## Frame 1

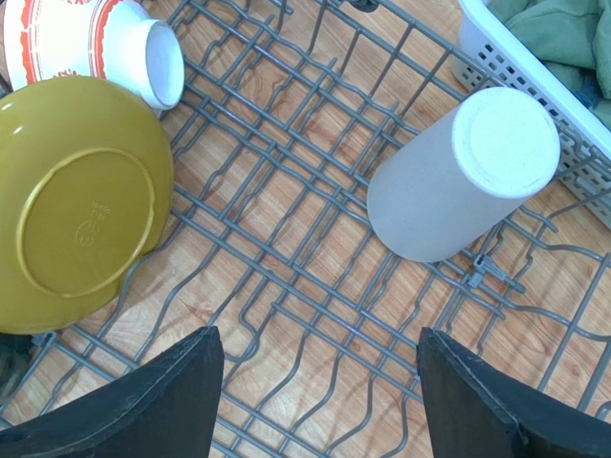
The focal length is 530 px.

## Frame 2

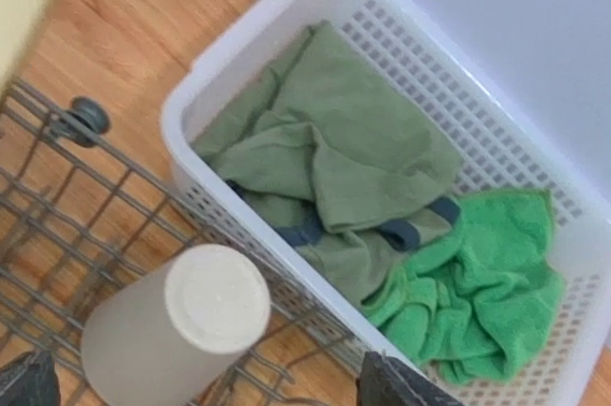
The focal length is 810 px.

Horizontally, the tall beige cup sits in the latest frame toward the left.
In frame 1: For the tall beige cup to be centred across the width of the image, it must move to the left.
